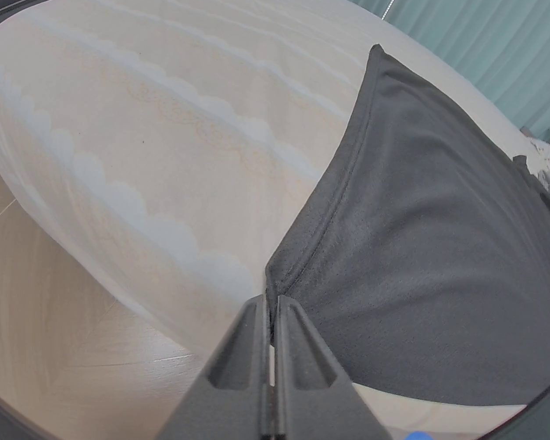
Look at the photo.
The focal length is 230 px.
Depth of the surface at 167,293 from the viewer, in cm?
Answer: about 9.9 cm
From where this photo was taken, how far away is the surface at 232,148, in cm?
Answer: about 11.7 cm
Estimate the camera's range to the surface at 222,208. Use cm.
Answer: about 10.2 cm
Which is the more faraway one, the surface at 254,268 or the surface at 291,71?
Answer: the surface at 291,71
